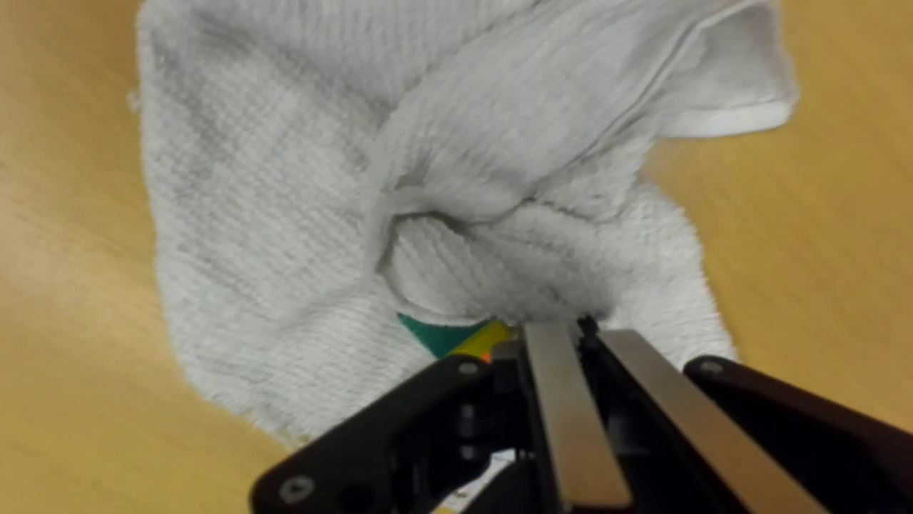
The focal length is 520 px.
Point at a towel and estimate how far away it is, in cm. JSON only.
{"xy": [486, 230], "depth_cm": 22.5}
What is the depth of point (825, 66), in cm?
22.7
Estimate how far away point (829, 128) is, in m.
0.24
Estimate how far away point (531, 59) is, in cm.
19.5
